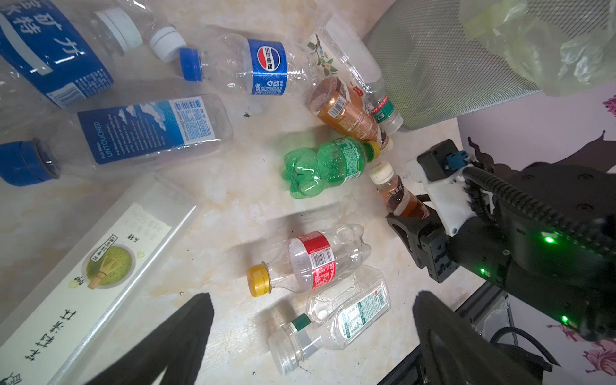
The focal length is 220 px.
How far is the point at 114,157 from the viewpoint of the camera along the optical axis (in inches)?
6.71

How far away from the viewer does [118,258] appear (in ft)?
0.528

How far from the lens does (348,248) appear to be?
27.5 cm

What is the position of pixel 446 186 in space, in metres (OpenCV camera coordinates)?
(0.143, 0.003, 0.228)

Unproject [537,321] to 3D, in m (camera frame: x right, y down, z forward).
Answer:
(0.583, 0.336, 0.555)

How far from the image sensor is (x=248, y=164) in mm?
279

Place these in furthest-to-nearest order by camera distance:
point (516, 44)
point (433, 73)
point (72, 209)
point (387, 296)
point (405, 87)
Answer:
1. point (405, 87)
2. point (433, 73)
3. point (387, 296)
4. point (516, 44)
5. point (72, 209)

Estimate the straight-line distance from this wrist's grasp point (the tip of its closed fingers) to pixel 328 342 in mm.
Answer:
200

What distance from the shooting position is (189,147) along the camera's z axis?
0.204 metres

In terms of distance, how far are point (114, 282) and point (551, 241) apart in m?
0.308

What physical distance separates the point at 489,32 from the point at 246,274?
0.378 m

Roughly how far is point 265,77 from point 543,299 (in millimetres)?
327

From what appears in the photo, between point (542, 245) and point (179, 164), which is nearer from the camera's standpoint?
point (542, 245)

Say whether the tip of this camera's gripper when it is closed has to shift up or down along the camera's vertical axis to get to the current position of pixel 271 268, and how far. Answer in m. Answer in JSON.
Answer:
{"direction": "down", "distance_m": 0.039}

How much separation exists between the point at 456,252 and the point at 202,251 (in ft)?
0.934

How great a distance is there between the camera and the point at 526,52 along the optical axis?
0.723ft

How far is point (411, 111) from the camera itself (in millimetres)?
385

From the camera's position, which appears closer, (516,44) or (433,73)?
(516,44)

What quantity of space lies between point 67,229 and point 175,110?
13.6 centimetres

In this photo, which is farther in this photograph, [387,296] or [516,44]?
[387,296]

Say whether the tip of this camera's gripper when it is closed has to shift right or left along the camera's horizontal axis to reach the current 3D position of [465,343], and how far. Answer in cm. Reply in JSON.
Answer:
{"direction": "right", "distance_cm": 4.8}

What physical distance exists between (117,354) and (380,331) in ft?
1.131

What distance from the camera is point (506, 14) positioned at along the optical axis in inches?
8.63

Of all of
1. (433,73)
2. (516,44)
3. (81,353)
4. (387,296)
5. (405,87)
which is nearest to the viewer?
(81,353)

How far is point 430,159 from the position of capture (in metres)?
0.227

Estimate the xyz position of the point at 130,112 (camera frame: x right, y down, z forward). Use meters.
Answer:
(-0.151, -0.055, 0.179)

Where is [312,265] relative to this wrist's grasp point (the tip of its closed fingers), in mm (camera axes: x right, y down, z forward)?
(2, 36, 147)
